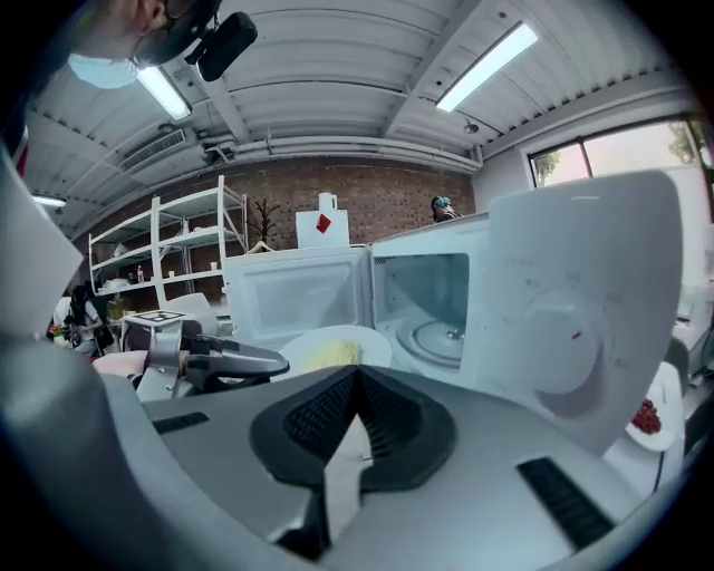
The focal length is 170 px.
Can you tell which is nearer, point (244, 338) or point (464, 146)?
point (244, 338)

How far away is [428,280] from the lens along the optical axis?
44.5 centimetres

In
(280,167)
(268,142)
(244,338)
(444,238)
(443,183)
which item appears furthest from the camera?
(443,183)

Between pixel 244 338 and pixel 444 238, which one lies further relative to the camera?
pixel 244 338

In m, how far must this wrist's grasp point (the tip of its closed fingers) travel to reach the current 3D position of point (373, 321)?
0.305

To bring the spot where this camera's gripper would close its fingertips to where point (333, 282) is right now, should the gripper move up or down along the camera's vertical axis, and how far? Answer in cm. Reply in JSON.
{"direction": "up", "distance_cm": 5.4}

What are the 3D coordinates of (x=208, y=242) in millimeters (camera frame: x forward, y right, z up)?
(1713, -1889, 523)

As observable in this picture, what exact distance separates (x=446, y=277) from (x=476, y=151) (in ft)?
10.181

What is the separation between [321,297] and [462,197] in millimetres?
3160

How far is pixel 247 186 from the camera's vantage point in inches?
71.24

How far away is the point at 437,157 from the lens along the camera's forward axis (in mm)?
1946

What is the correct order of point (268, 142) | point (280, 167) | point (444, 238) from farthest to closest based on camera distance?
point (280, 167), point (268, 142), point (444, 238)

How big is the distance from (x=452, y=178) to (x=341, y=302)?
314.4 centimetres

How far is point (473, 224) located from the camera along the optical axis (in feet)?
0.370

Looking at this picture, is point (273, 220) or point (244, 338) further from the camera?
point (273, 220)

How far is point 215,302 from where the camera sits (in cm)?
181.0

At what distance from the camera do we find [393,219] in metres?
2.240

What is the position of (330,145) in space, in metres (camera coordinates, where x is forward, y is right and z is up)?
(1.696, -0.299, 1.680)

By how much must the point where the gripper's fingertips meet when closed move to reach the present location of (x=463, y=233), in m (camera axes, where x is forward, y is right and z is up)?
(0.017, 0.098, 0.095)

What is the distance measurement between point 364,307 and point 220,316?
1.691m

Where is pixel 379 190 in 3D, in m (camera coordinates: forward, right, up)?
(2.156, 0.342, 1.304)

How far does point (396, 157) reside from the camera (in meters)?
2.055

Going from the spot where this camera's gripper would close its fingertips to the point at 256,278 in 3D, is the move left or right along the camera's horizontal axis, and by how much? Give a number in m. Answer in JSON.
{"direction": "left", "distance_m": 0.206}

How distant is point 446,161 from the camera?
1.979 metres

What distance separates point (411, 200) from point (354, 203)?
0.857 m

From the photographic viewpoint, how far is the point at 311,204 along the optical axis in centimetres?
202.5

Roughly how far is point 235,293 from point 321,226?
1331 mm
